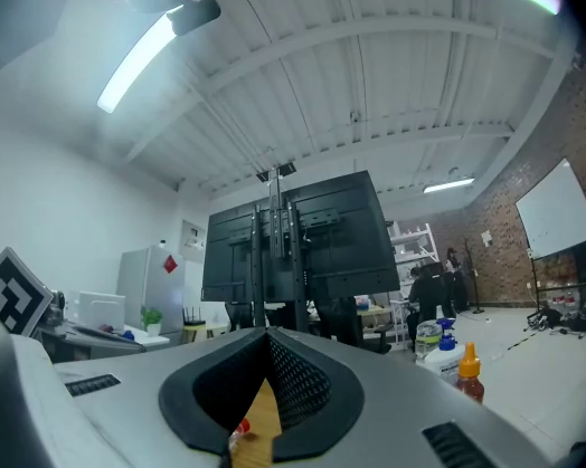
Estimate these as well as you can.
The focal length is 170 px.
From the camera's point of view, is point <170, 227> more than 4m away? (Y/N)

N

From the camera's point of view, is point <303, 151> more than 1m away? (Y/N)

Y

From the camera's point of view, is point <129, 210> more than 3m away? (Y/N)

N

